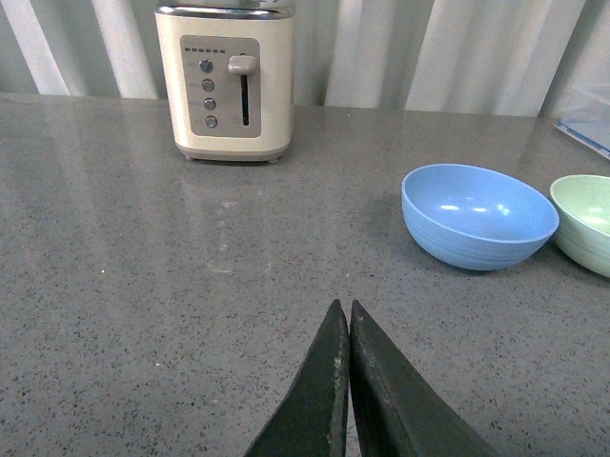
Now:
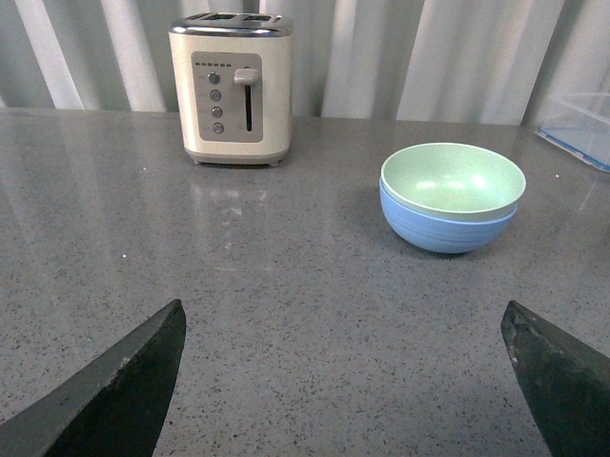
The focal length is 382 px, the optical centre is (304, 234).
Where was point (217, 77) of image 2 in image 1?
[210, 65]
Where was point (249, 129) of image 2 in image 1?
[245, 123]
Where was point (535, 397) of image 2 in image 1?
on the gripper
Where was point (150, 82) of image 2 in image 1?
[140, 66]
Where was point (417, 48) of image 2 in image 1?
[430, 31]
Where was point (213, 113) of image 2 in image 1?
[205, 105]
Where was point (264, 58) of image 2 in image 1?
[262, 44]
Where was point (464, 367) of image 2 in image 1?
[491, 418]
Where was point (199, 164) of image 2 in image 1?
[191, 160]
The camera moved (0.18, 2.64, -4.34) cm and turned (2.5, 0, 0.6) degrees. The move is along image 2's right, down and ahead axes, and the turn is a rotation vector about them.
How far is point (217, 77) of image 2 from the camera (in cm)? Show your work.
Same point in image 1: (210, 65)
Lens distortion: small
Without the rotation = (210, 65) rotated by (-2.5, 0, -0.6) degrees = (210, 86)
Disparity in y = 86 - 77 = 9 px, too small to triangulate
Estimated depth ≈ 46.2 cm
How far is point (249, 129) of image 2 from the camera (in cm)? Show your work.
Same point in image 1: (245, 123)
Lens distortion: small
Without the rotation = (245, 123) rotated by (-2.5, 0, -0.6) degrees = (245, 141)
Disparity in y = 141 - 129 = 12 px
Pixels from centre = 141 - 234 = -93 px
Depth = (focal length × move down - pixels from centre × move ahead) / disparity = (382 × 2.64 - (-93) × (-4.34)) / 12 = (1008.48 - 403.62) / 12 = 604.86 / 12 = 50.4 cm
